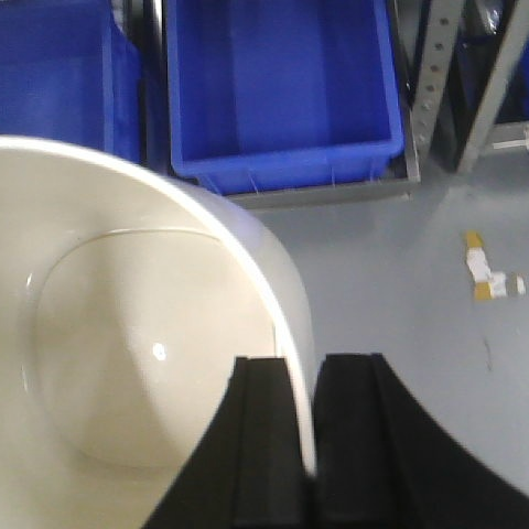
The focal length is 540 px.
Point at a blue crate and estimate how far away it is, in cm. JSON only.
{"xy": [284, 99], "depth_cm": 111.0}
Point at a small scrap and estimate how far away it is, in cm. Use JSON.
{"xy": [493, 285], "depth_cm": 103.9}
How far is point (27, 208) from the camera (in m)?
0.161
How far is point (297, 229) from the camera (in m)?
1.172
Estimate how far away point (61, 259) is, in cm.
18.0
